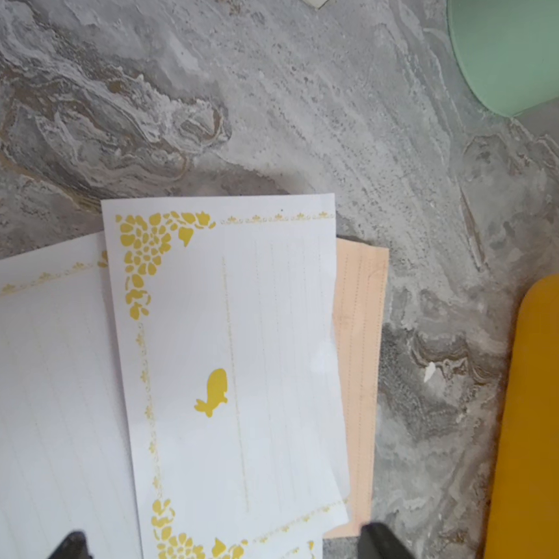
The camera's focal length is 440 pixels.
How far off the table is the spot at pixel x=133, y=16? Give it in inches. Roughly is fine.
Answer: 0 inches
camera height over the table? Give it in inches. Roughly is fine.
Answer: 7 inches
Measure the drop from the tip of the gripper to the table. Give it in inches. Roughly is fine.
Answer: 3 inches
